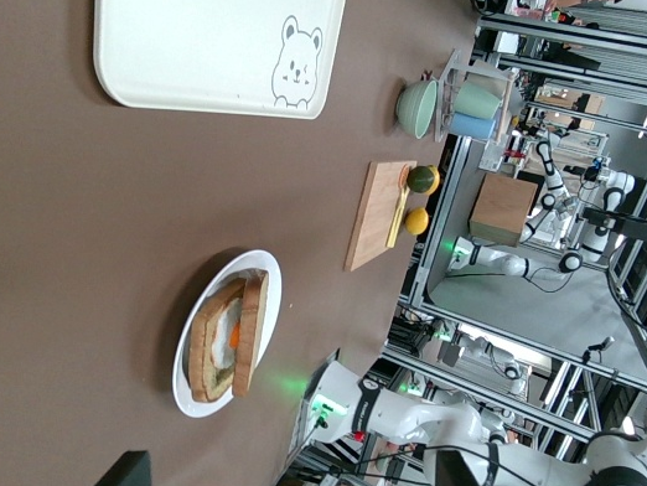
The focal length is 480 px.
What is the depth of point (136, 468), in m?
0.14
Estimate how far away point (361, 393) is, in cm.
111.6
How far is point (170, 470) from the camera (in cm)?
64.7
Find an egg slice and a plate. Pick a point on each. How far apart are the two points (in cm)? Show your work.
Egg slice: pixel (223, 352), depth ≈ 59.1 cm
Plate: pixel (259, 259), depth ≈ 61.3 cm
Difference across the image ≈ 12.2 cm
Depth difference = 61.3 − 59.1 = 2.2 cm
Distance = √(difference across the image² + depth difference²) = √(12.2² + 2.2²) = 12.4 cm
